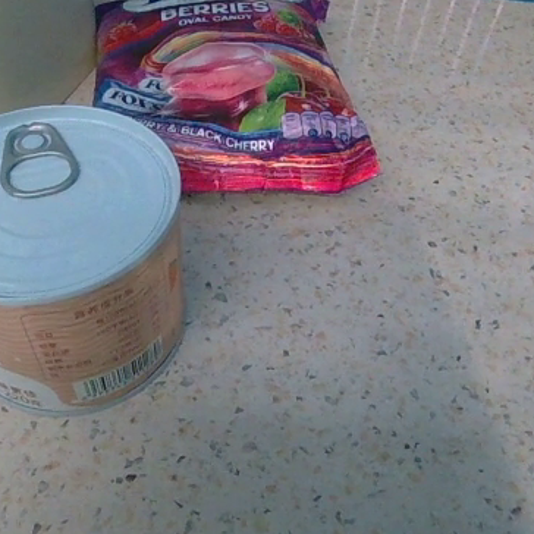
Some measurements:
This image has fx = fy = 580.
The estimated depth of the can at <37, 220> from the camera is 151 mm.
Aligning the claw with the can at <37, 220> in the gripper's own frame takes 58 mm left and 5 mm up.
